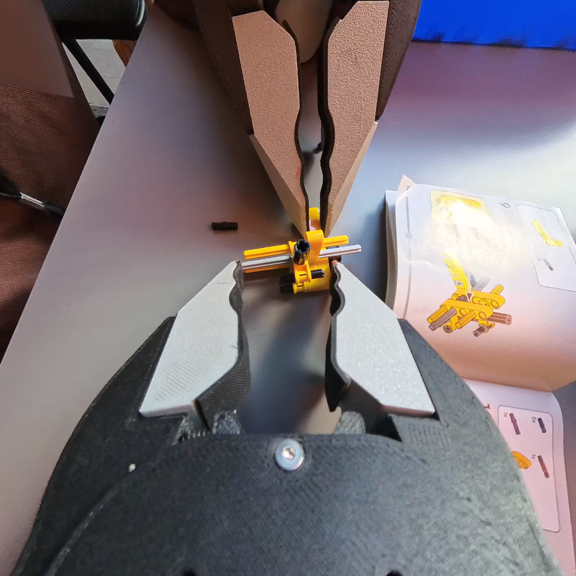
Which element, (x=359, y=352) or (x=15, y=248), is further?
(x=15, y=248)

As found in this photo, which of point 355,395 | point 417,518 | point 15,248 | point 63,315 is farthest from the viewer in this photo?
point 15,248

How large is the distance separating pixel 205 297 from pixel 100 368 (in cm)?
9.2

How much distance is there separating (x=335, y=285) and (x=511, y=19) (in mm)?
261

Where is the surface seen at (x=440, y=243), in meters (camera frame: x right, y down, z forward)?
(0.083, -0.024, 0.131)

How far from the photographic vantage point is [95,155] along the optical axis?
0.174 metres

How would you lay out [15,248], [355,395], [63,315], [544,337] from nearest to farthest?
[355,395]
[544,337]
[63,315]
[15,248]

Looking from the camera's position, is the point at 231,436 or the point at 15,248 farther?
the point at 15,248

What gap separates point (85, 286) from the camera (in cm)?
15.0

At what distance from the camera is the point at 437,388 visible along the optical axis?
67mm

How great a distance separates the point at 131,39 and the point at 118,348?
390 mm

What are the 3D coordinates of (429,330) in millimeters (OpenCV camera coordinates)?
(72, 21, 123)

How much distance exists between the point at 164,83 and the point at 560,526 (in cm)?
37.1

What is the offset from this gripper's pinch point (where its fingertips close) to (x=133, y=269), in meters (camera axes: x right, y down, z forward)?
(-0.098, 0.002, 0.001)

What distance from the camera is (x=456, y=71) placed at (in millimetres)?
196

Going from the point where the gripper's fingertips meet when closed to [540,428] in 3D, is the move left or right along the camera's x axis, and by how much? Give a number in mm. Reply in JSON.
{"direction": "right", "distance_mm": 136}

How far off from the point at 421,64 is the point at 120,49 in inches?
40.71

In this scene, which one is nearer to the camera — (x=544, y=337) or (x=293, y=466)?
(x=293, y=466)

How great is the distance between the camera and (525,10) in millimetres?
177

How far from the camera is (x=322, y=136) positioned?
0.163 meters

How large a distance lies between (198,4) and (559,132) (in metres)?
0.256

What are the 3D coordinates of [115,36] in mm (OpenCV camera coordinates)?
(-210, -307, 295)

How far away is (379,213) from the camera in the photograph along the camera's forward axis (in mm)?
165

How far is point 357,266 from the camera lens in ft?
0.512

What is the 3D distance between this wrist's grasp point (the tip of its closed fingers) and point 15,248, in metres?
0.229

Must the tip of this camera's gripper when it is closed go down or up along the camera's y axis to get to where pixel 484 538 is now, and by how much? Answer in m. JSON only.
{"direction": "down", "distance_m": 0.055}

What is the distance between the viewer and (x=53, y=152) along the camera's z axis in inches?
8.10
